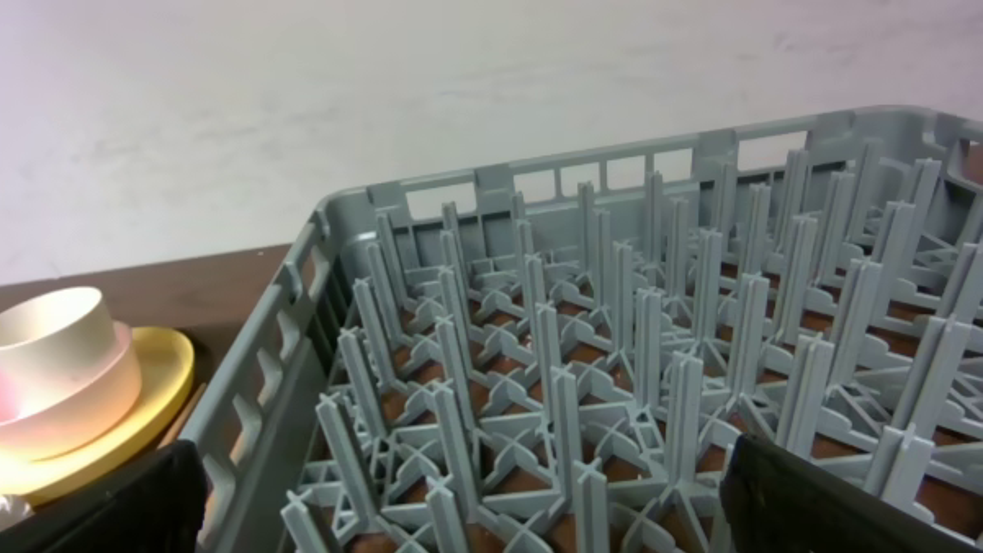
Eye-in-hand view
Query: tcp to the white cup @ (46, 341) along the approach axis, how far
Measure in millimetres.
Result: I'd say 218 millimetres.
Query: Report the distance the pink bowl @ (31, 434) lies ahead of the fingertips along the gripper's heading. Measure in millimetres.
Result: Approximately 200 millimetres.
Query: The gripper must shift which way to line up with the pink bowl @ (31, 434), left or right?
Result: For the pink bowl @ (31, 434), it's left.
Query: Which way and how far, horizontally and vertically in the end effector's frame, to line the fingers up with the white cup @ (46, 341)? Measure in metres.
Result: You'd move 0.262 metres left and 0.096 metres down.
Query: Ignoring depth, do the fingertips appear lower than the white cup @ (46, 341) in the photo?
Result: Yes.
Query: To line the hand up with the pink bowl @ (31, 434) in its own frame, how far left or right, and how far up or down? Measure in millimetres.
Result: Go 277 millimetres left and 156 millimetres down.
